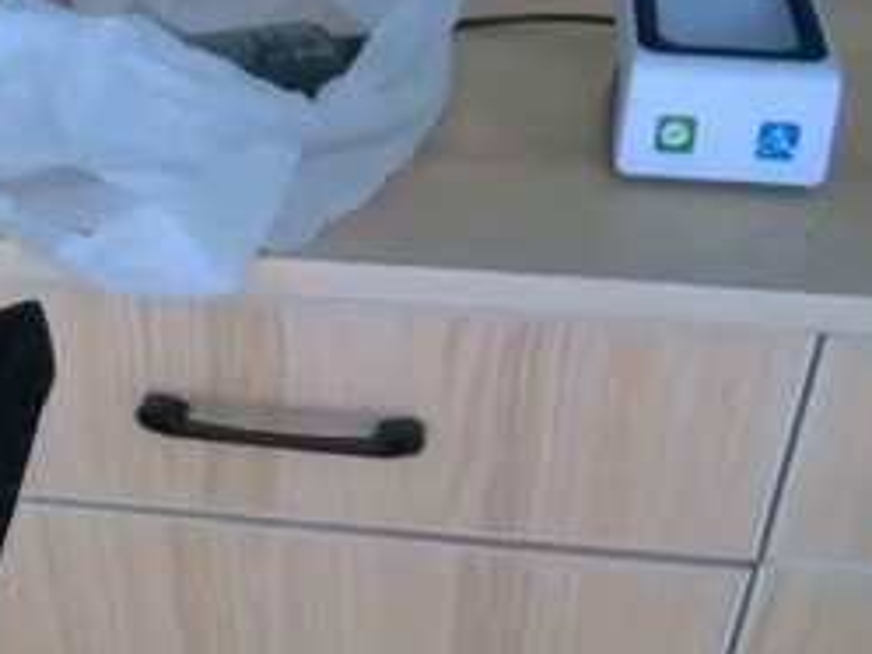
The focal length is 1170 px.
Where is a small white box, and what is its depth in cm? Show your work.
Position in the image: (730, 68)
Endpoints: (617, 70), (841, 83)
Span in pixels = √((841 − 617)² + (83 − 70)²) = 224 px
Actual span ≈ 9.3 cm
Distance = focal length × actual span ÷ span in pixels = 1170 × 9.3 ÷ 224 = 48.6 cm
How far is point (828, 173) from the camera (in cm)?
53.3
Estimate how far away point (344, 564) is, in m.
0.562
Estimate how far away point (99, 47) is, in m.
0.415
